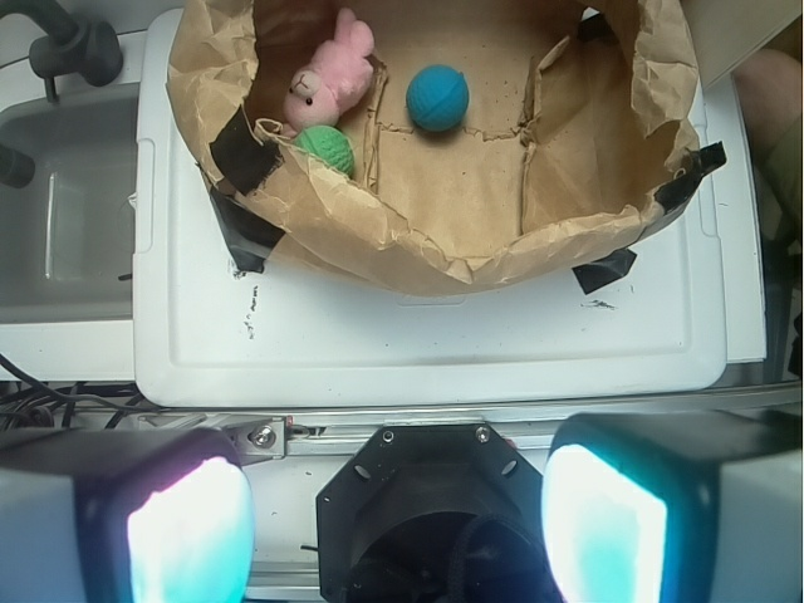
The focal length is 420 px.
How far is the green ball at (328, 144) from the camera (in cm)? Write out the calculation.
Physical size ≈ 3.5 cm
Opposite edges: (304, 130), (354, 160)
Apparent size = √((354 − 304)² + (160 − 130)²) = 58 px
Depth = focal length × physical size ÷ apparent size = 420 × 3.5 ÷ 58 = 25.3 cm
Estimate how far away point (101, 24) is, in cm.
27.6
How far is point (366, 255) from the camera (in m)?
0.17
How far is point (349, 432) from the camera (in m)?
0.28
